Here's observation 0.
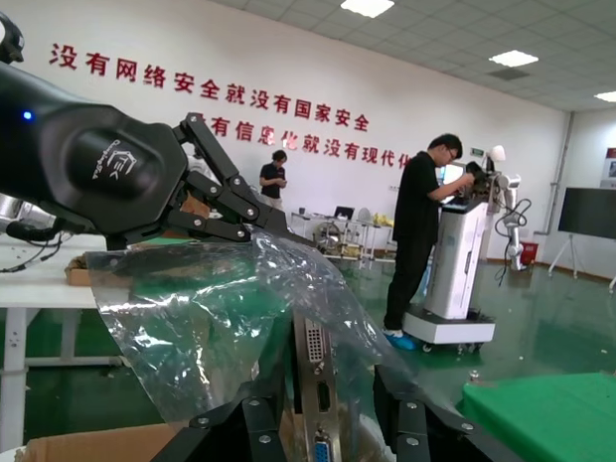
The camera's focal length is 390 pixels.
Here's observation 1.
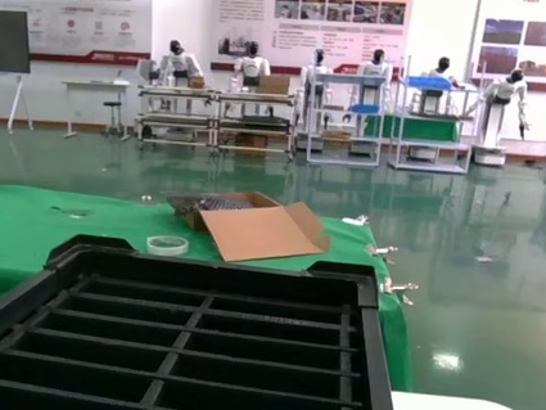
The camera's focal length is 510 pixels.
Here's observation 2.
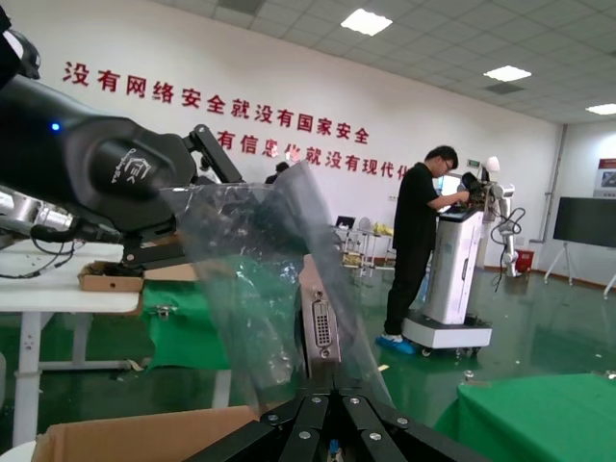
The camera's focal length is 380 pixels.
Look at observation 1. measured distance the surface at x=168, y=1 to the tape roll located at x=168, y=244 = 20.6 ft
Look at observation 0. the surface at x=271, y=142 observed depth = 20.7 ft
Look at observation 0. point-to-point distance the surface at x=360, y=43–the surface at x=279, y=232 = 22.8 ft
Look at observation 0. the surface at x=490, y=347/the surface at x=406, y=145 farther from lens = The surface at x=406, y=145
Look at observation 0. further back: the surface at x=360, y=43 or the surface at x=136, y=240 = The surface at x=360, y=43
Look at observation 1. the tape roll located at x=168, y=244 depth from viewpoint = 3.5 ft
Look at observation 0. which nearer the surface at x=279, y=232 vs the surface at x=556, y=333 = The surface at x=279, y=232
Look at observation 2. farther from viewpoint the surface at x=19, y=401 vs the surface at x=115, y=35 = The surface at x=115, y=35
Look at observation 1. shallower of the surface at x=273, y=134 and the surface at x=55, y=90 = The surface at x=273, y=134
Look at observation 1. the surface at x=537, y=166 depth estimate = 22.5 ft
